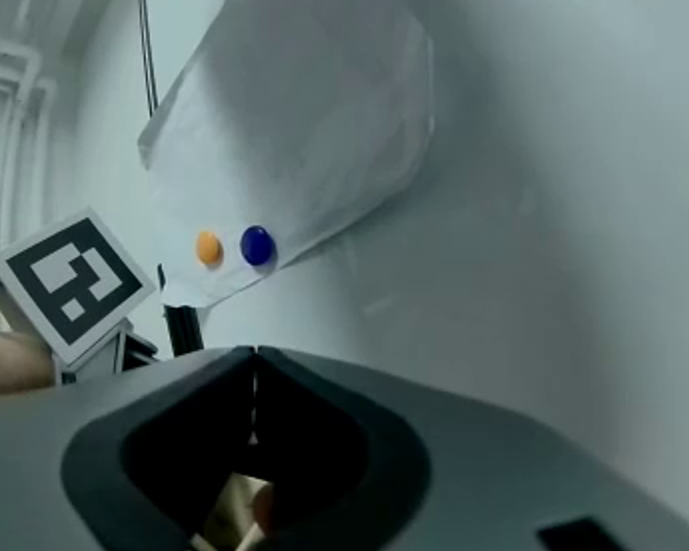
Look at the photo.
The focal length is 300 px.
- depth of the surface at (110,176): 103 centimeters
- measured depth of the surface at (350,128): 16 centimeters
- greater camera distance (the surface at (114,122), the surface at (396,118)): the surface at (114,122)
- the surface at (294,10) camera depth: 15 centimeters
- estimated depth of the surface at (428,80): 13 centimeters
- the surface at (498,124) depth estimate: 13 centimeters
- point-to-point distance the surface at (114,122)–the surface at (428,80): 152 centimeters
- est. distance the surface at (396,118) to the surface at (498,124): 5 centimeters
